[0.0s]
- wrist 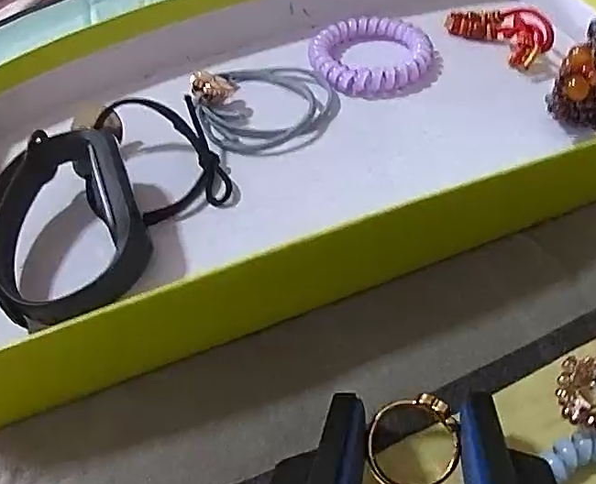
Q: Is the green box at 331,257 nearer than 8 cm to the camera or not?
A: no
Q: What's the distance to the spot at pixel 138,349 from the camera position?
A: 13.7 cm
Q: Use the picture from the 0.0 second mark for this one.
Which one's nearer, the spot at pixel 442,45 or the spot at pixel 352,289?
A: the spot at pixel 352,289
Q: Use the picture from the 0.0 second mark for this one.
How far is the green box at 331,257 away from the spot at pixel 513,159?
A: 8.6 cm
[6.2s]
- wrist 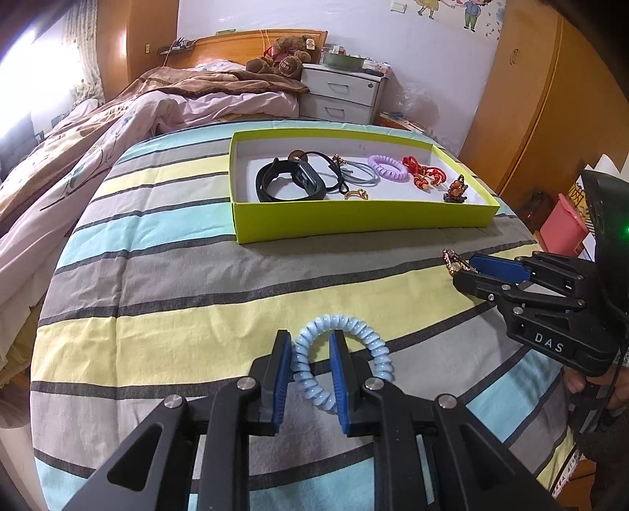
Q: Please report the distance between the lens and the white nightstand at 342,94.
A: 93.7 cm
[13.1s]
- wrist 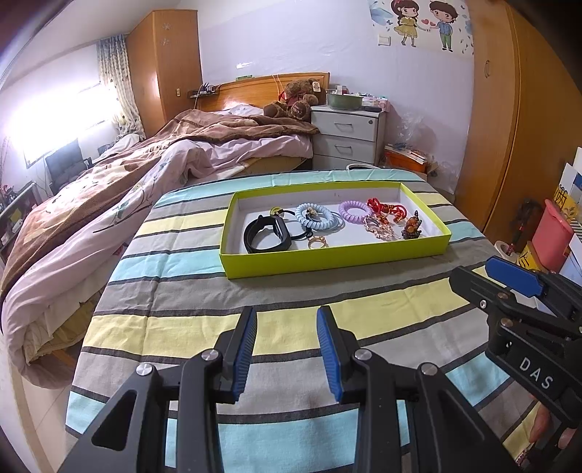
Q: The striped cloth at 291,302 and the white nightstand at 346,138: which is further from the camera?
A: the white nightstand
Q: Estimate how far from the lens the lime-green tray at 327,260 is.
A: 23.1 cm
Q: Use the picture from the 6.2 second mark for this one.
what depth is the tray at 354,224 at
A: 17.6 cm
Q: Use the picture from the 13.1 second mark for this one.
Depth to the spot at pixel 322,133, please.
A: 116.2 cm
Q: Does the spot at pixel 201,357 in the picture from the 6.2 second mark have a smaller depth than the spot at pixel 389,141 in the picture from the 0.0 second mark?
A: yes
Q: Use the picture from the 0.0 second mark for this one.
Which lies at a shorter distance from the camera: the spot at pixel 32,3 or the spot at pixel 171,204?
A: the spot at pixel 171,204
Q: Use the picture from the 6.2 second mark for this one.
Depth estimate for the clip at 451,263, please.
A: 18.0 cm
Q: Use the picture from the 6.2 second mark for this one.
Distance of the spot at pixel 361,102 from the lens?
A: 94.5 cm
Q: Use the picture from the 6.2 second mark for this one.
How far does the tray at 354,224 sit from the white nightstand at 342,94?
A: 114.8 cm
